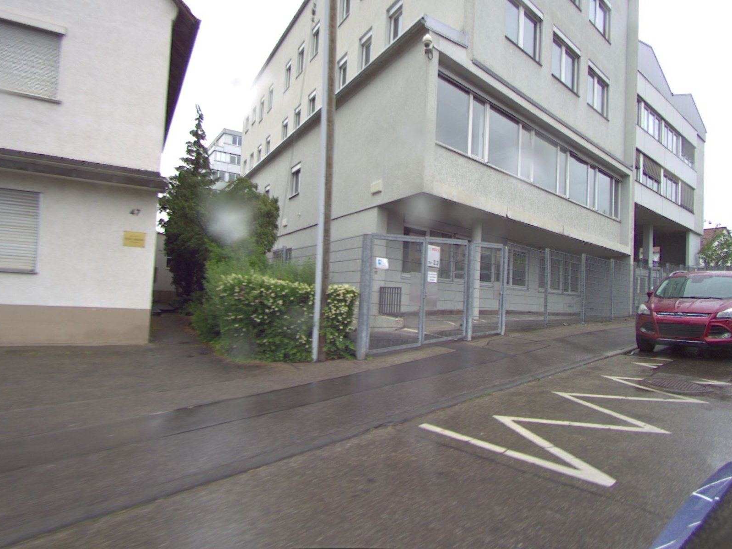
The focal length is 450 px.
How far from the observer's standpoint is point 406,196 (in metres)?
11.8

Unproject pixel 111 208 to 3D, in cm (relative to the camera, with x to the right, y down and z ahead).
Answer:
(-514, -128, 892)

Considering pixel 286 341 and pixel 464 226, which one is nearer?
pixel 286 341

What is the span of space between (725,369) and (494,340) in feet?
12.5

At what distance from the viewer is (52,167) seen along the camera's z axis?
7977 millimetres

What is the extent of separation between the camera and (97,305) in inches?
345

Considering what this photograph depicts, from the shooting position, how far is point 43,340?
27.2 ft

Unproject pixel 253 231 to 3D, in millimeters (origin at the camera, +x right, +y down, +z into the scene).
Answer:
(-2993, -1098, 11946)

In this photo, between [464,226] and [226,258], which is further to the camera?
[464,226]

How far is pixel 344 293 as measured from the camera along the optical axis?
7.66 m

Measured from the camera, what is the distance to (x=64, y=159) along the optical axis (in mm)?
8490

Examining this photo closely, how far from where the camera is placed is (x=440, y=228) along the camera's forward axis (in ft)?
49.1

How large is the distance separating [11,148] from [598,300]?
2350cm

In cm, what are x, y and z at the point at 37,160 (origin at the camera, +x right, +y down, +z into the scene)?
(-616, -205, 819)

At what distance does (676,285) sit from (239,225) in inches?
411

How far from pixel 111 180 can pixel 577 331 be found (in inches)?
441

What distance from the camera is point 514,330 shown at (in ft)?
38.0

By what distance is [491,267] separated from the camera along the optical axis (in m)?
10.6

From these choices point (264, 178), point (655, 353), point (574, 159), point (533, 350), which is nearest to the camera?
point (533, 350)

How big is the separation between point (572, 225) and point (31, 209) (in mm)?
16191

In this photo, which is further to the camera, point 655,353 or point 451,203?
point 451,203

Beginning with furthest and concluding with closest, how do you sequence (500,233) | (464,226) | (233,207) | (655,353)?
(500,233) > (464,226) > (233,207) > (655,353)

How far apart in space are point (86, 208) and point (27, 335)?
2.53 meters
